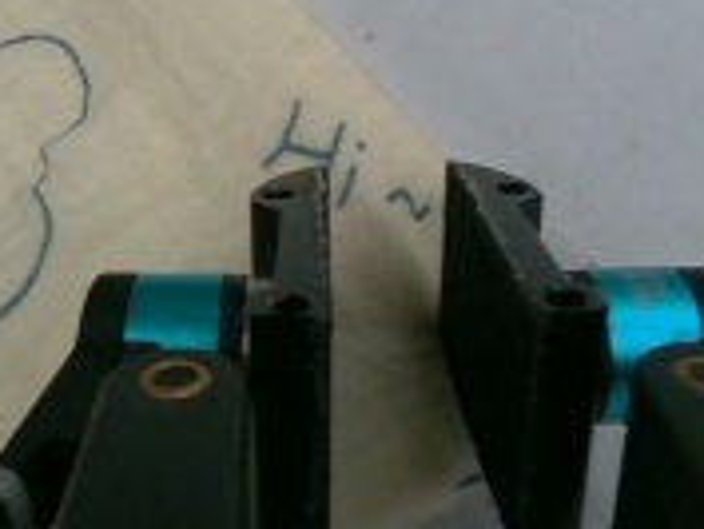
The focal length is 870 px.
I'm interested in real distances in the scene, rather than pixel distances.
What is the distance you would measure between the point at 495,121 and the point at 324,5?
0.034 metres

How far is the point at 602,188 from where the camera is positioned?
117 mm

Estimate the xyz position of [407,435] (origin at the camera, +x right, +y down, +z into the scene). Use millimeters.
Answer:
(6, 18, 91)

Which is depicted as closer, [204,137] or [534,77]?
[204,137]

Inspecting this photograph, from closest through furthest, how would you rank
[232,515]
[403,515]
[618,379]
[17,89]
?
[232,515] → [618,379] → [403,515] → [17,89]

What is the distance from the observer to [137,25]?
0.120 meters

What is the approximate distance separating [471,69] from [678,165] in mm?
32

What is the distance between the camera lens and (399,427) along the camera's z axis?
92 mm

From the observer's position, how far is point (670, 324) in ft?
0.255

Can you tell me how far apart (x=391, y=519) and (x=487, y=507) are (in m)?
0.011

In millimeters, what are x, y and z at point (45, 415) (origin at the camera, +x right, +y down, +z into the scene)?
(-26, 13, 72)

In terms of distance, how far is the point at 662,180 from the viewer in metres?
0.116

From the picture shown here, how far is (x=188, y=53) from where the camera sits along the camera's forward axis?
0.363 feet

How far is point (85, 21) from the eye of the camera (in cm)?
12.8

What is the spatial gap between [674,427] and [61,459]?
0.157 feet

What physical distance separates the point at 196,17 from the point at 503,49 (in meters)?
0.045

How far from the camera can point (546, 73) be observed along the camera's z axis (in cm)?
12.5

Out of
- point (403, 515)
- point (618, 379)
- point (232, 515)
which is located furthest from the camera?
point (403, 515)

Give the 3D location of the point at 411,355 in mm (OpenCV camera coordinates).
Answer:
(6, 10, 95)

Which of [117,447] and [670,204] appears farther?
[670,204]

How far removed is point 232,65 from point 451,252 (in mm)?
39

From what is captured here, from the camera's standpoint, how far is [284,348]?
71 millimetres
